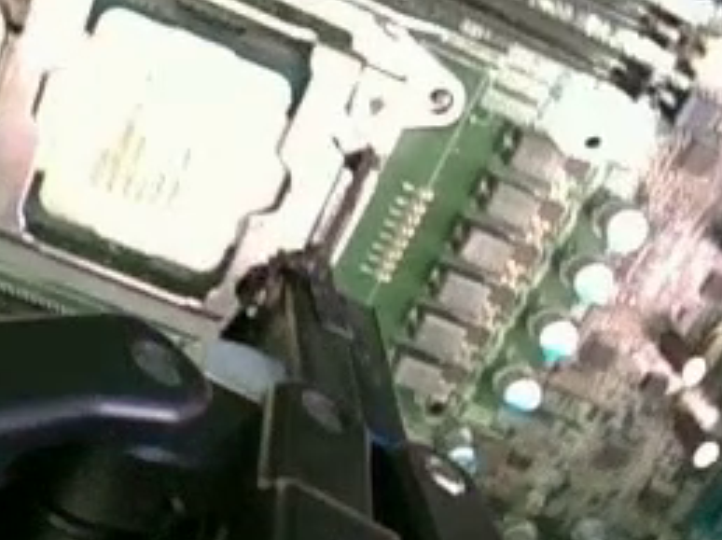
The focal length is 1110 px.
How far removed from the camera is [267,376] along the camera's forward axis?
0.440 feet

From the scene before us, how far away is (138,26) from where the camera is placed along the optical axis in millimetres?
208

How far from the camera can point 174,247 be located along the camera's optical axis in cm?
22.5

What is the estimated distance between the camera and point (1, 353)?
0.332ft

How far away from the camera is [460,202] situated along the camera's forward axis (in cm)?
23.6

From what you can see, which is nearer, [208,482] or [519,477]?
[208,482]

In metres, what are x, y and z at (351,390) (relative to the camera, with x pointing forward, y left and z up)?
(0.140, 0.001, -0.015)

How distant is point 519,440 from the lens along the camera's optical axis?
260mm

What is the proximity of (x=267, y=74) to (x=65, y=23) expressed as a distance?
38 mm

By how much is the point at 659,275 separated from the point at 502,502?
0.064 m

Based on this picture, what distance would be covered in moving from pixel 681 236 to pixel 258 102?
0.094 m

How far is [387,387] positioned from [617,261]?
0.364ft

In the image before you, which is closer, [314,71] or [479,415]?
[314,71]

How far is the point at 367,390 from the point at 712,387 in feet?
0.458

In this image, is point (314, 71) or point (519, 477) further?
point (519, 477)

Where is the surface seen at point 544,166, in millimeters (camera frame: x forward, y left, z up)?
(228, -35, 20)

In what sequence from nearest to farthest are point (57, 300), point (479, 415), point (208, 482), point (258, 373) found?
point (208, 482) → point (258, 373) → point (57, 300) → point (479, 415)

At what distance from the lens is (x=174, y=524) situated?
0.111 m

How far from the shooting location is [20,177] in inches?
8.56

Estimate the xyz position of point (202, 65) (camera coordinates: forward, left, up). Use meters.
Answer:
(0.212, 0.030, 0.038)

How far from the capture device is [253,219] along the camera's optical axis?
22.5cm

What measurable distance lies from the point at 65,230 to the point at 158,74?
1.51 inches

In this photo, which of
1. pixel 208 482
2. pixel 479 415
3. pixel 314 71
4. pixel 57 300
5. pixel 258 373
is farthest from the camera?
pixel 479 415
